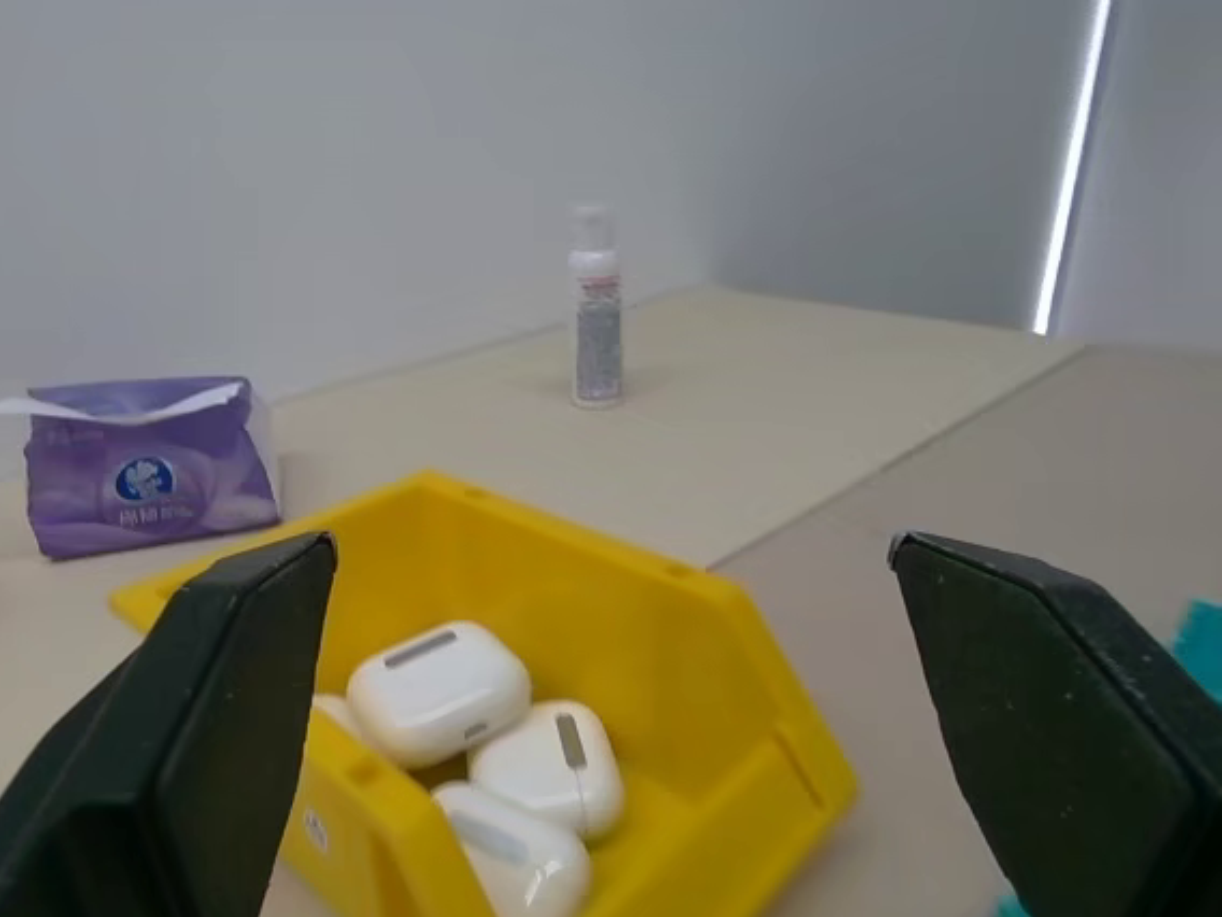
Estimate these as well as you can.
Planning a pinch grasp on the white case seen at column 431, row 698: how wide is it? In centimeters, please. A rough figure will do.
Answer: Approximately 5 centimeters.
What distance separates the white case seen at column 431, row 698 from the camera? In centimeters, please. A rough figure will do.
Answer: Approximately 24 centimeters.
